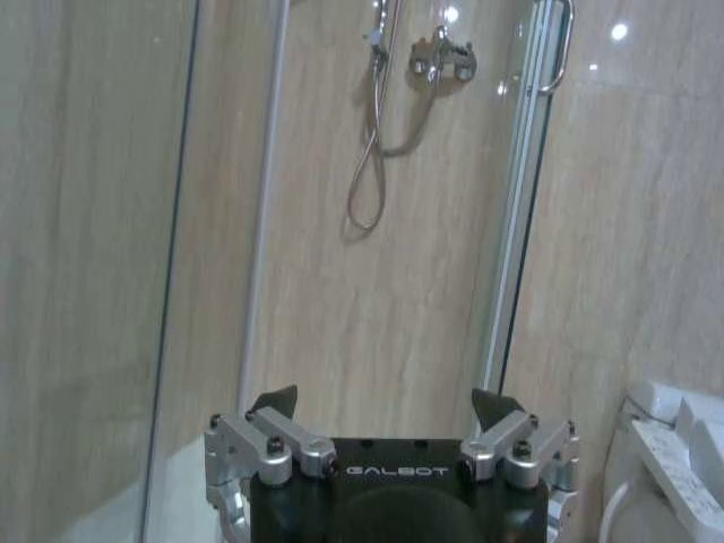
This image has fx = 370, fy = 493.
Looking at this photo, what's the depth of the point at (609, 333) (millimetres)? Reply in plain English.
1048 mm, roughly.
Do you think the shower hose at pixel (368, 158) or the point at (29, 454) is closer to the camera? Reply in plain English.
The point at (29, 454) is nearer the lens.
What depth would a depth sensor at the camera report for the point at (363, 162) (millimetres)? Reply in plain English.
The camera is 1176 mm from the point at (363, 162).
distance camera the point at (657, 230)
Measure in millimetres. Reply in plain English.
I'd say 1020 mm.
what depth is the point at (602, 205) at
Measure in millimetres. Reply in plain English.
Roughly 1049 mm.
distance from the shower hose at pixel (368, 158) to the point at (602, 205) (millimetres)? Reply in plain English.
roughly 685 mm
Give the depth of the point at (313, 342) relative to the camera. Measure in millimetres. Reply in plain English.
That's 1217 mm.
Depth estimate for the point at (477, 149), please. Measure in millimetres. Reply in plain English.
Estimated at 1113 mm.
